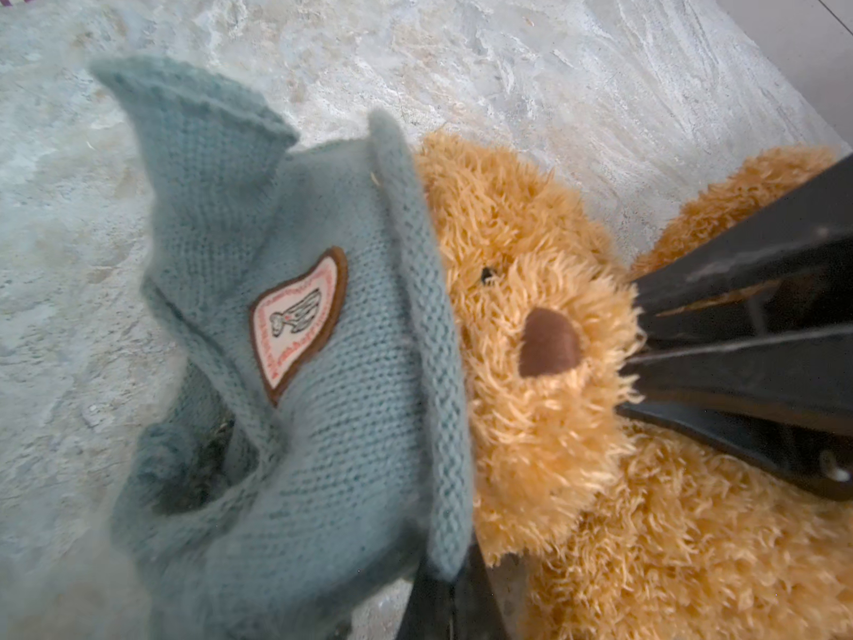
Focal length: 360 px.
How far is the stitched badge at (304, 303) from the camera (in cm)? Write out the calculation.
Actual size ≈ 3.4 cm
Edges: (258, 361), (344, 255)
Apparent size = √((344 − 258)² + (361 − 255)²) = 136 px
Depth = focal length × actual size / apparent size = 360 × 3.4 / 136 = 9.0 cm
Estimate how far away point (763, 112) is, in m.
0.383
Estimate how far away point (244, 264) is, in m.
0.105
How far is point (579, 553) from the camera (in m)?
0.108
